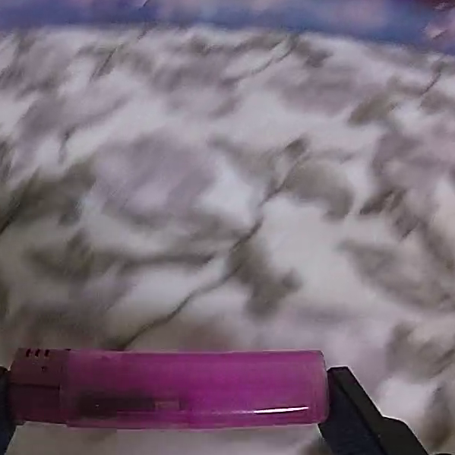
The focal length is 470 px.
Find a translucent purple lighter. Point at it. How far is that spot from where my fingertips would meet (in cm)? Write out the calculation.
Where the fingertips would meet: at (167, 378), depth ≈ 12.9 cm
Translucent purple lighter: at (79, 387), depth ≈ 10.8 cm
Forward = object depth - fingertip depth = 10.8 - 12.9 = -2.1 cm
Right of the fingertips ≈ -2.1 cm
Down from the fingertips ≈ -0.3 cm
Distance = √(forward² + right² + down²) = √((-2.1)² + (-2.1)² + (-0.3)²) = 3.0 cm
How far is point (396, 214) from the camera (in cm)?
20.1
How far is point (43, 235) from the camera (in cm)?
21.3
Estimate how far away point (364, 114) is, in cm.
24.4
